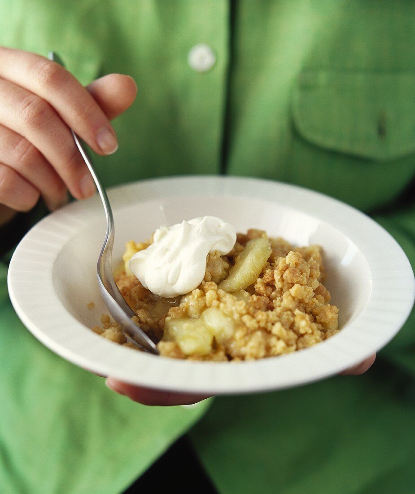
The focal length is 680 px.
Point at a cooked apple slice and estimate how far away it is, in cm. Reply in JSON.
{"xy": [199, 331], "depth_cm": 34.8}
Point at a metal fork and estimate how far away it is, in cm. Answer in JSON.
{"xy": [105, 261], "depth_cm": 40.5}
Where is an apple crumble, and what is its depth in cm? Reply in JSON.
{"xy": [237, 304], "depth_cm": 35.6}
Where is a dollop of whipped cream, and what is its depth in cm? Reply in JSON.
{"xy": [181, 255], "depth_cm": 38.0}
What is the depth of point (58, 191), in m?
0.45
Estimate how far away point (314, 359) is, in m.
0.31
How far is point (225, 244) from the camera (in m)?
0.40
